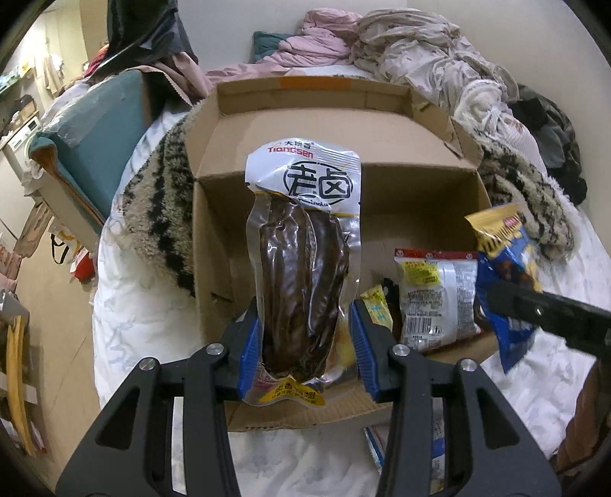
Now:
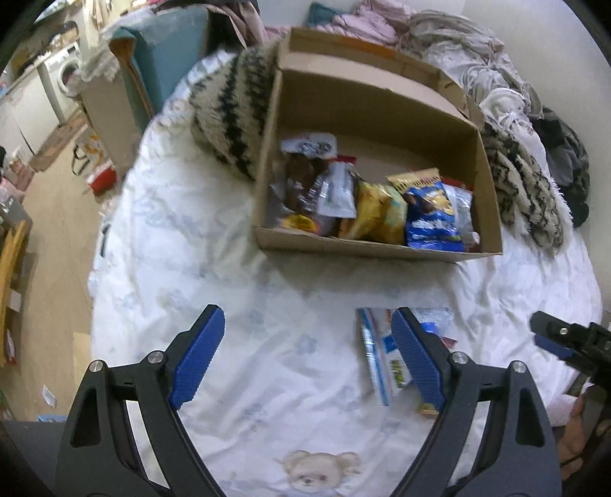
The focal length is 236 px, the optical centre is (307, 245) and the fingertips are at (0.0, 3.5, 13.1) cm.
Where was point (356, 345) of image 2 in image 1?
[364, 461]
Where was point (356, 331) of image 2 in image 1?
[363, 448]
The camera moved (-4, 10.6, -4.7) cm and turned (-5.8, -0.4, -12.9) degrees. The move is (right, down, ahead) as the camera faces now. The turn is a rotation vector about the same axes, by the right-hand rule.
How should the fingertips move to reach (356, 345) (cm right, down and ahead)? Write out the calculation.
Match in image 1: (364, 461)
Lens distortion: too large to triangulate
Depth ≈ 22.3 cm
Right of the camera ≈ 5.1 cm
Down from the camera ≈ 10.2 cm
Offset = (right, down, depth) − fingertips = (5.1, 10.2, 22.3) − (0.0, 3.5, 13.1) = (5.1, 6.7, 9.2) cm
Would the fingertips close on that exact spot? no
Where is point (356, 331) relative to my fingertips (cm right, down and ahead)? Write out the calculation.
Match in image 1: (363, 448)
Lens distortion: too large to triangulate
Depth ≈ 23.0 cm
Right of the camera ≈ 5.1 cm
Down from the camera ≈ 9.0 cm
Offset = (right, down, depth) − fingertips = (5.1, 9.0, 23.0) − (0.0, 3.5, 13.1) = (5.1, 5.5, 9.9) cm
Would the fingertips close on that exact spot? no
